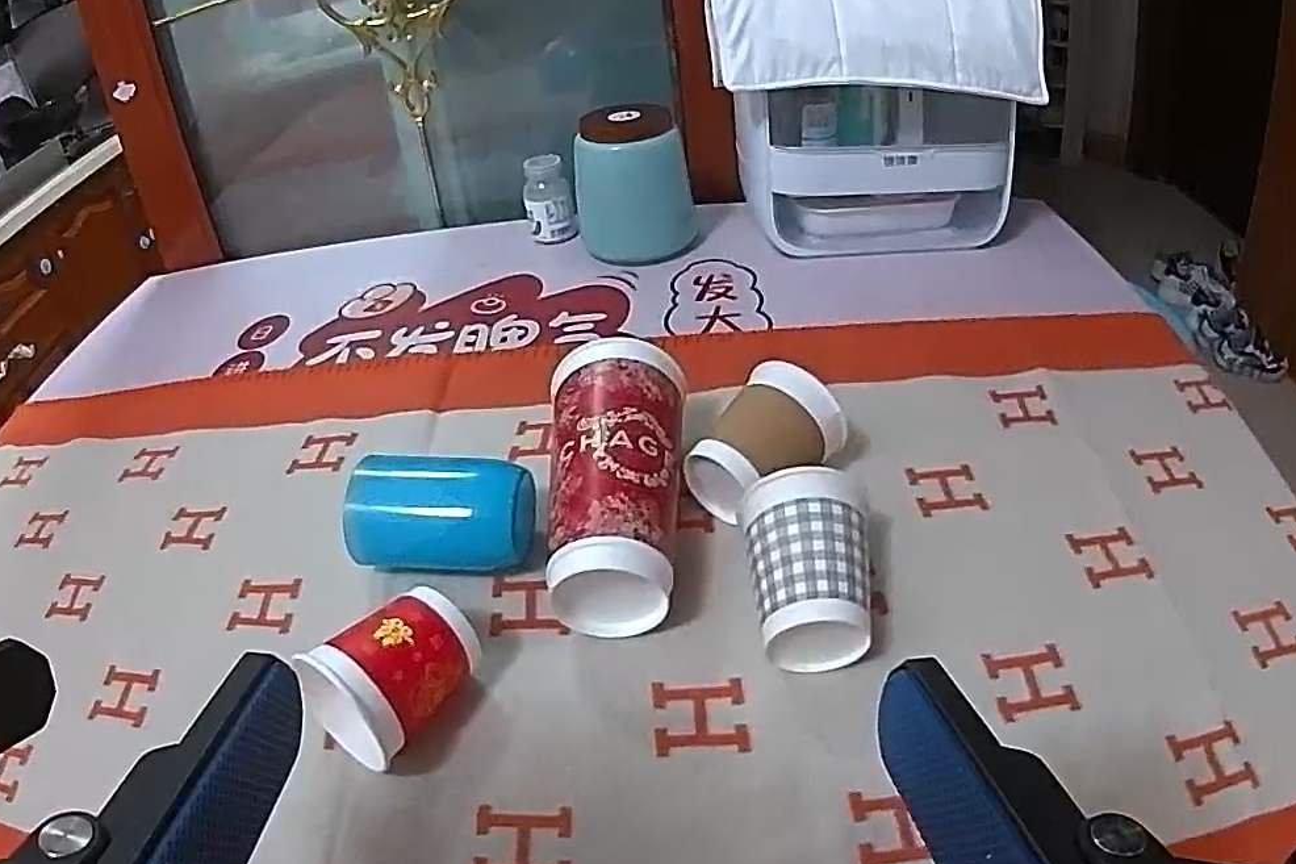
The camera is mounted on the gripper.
If the wrist camera were aimed at the small red cup at 383,672, which way should it pan to aim at the teal canister at 638,216, right or left? Return JSON.

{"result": "right"}

Would it be wrong to say the white appliance at 916,37 is in the right half of the picture? Return JSON.

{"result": "no"}

If you scatter-plot the objects' pixel coordinates on matplotlib's default y-up axes without inverting them, which of the teal canister at 638,216 or the blue cup at 412,512 is plotted lower? Return JSON.

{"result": "the teal canister"}

After a left-right flip of the image, is the blue cup at 412,512 to the right or left of the teal canister at 638,216? Return JSON.

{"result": "right"}

Someone faces the lens and wants the small red cup at 383,672. Starting from the white appliance at 916,37, which way should they reach, their left or right? Return JSON.

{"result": "right"}

If the hand sits mid-frame, which side of it, right or left, has more room to spare because of the blue cup at 412,512? Return JSON.

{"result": "right"}

